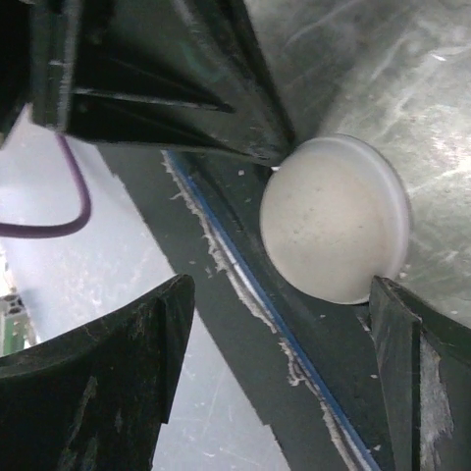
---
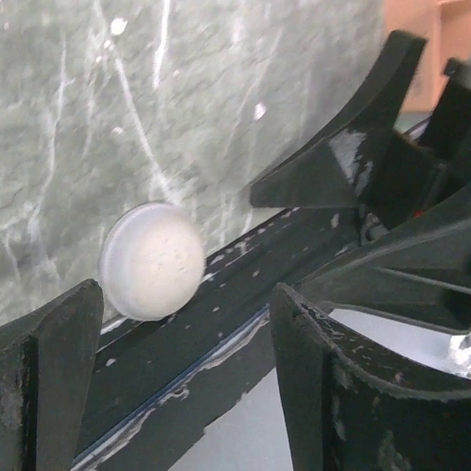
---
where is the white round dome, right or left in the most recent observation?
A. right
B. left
B. left

